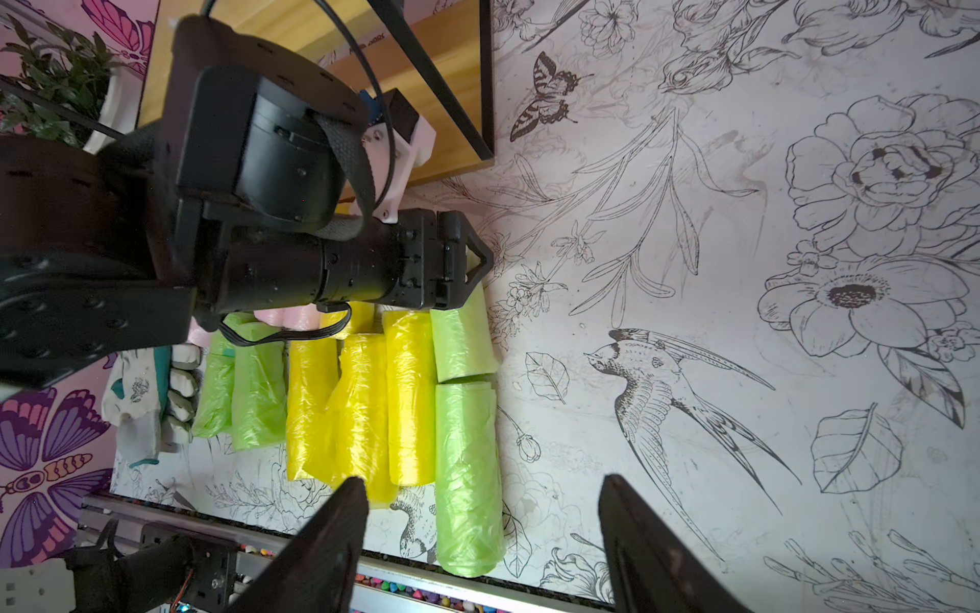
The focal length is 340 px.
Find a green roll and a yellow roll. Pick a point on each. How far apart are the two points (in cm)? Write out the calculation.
Green roll: at (467, 465), depth: about 27.2 cm
Yellow roll: at (406, 324), depth: about 31.9 cm
Difference across the image: about 11.6 cm
Depth difference = 31.9 - 27.2 = 4.7 cm
Total distance = sqrt(difference across the image^2 + depth difference^2) = sqrt(11.6^2 + 4.7^2) = 12.5 cm
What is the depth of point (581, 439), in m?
0.280
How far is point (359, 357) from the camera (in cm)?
33.2
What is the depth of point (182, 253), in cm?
14.2
